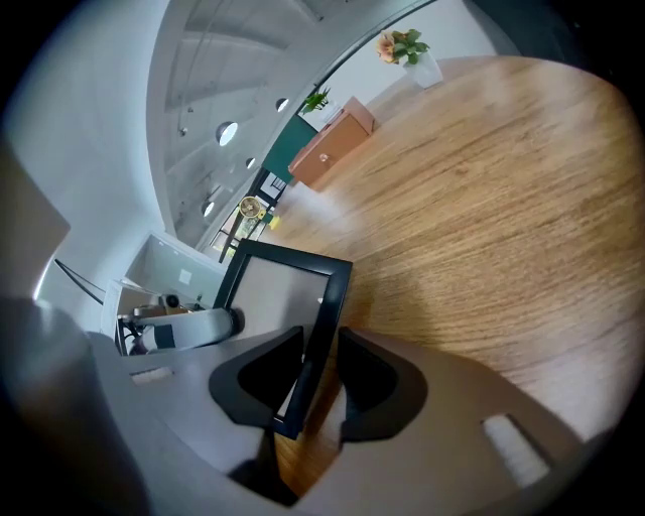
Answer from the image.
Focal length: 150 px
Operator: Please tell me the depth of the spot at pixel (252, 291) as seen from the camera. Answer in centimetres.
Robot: 12.2 cm
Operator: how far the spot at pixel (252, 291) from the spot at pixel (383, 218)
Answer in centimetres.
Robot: 13.7 cm
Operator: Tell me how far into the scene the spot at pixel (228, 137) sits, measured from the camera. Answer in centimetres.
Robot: 221.5 cm
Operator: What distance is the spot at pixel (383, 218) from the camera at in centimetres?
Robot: 13.9 cm
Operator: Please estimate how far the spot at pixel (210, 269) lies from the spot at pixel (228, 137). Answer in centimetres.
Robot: 254.5 cm
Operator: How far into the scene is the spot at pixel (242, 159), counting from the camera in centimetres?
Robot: 472.0 cm
